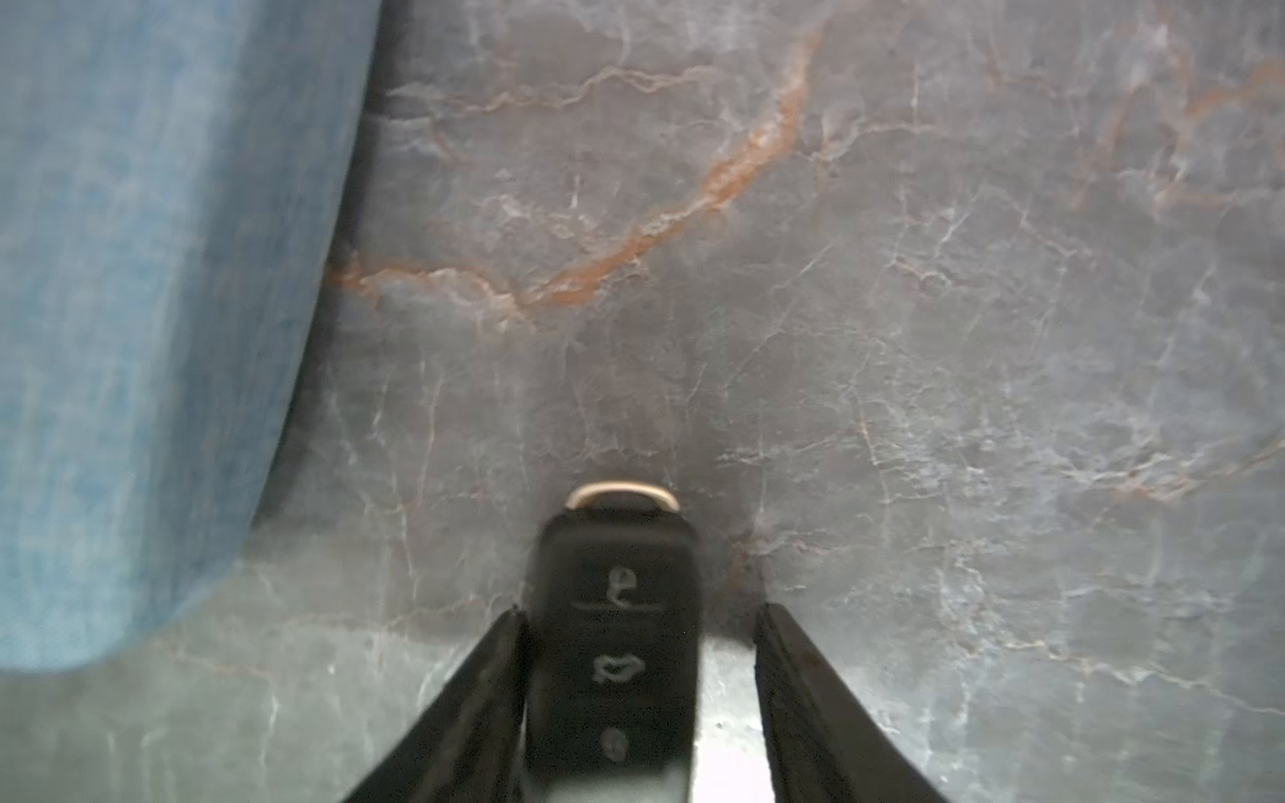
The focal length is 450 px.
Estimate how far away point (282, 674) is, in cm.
9.9
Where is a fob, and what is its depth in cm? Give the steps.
Location: (613, 609)
Edges: (530, 640), (698, 644)
Span in pixels = √((698 − 530)² + (644 − 640)²) = 168 px
Real span ≈ 2.9 cm
Distance from the camera = focal length × real span / span in pixels = 450 × 2.9 / 168 = 7.8 cm
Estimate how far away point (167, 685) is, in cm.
10.0
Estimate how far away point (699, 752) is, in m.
0.10
